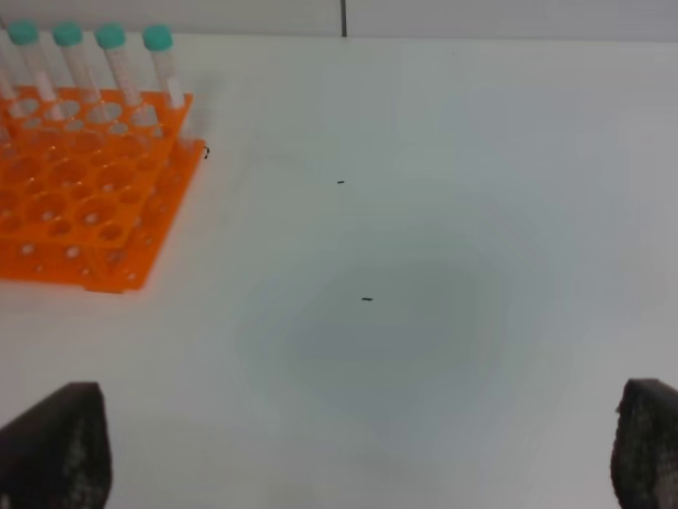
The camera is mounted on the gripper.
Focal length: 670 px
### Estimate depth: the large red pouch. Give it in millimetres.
No large red pouch visible

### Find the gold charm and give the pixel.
No gold charm in this image

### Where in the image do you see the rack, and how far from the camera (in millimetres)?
(77, 202), 469 millimeters

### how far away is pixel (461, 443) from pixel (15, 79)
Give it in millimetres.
450 millimeters

